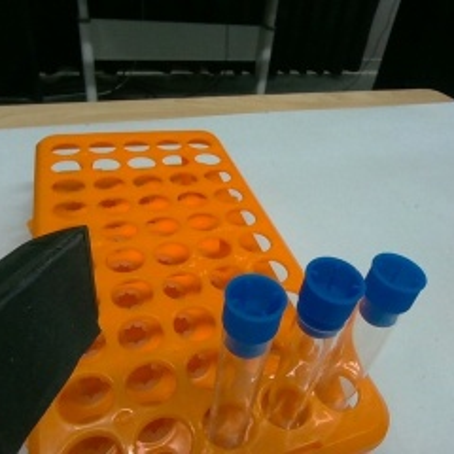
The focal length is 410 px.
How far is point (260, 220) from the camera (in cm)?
24.2
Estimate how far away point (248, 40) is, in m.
1.824
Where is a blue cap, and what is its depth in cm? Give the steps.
Position in the image: (333, 286)
Endpoints: (308, 334), (344, 261)
Apparent size = √((344 - 308)² + (334 - 261)²) = 81 px
Actual size ≈ 2.3 cm
Depth = focal length · actual size / apparent size = 410 · 2.3 / 81 = 11.6 cm
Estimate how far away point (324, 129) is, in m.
0.474
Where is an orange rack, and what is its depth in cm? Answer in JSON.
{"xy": [150, 186], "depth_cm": 25.7}
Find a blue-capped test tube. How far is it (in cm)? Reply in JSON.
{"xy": [398, 279], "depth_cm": 12.1}
